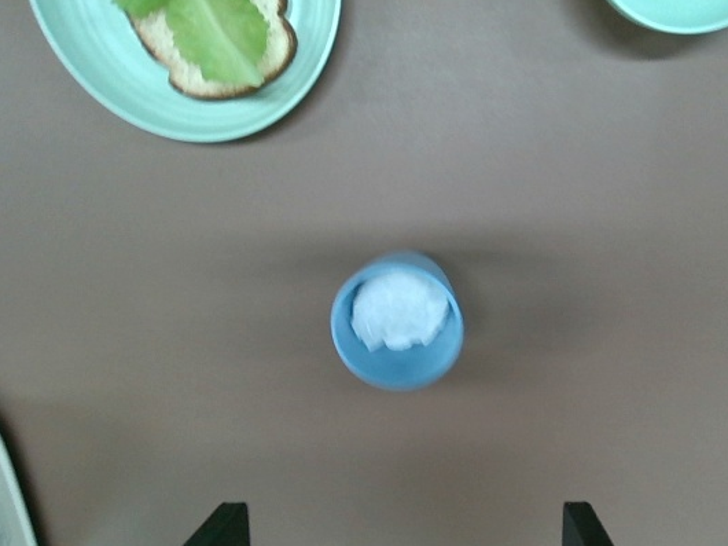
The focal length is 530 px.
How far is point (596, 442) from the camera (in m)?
0.456
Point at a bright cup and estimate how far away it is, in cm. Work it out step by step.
Pixel: (411, 369)
Opposite edges: (371, 262), (421, 387)
Size in the image = √((421 − 371)² + (387 − 262)²) = 135 px
True size ≈ 8.5 cm
Depth = focal length × true size ÷ size in the image = 530 × 8.5 ÷ 135 = 33.4 cm
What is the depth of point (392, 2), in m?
0.356
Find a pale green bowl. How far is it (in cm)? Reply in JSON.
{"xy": [676, 4], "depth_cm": 34.0}
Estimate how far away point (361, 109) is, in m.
0.376
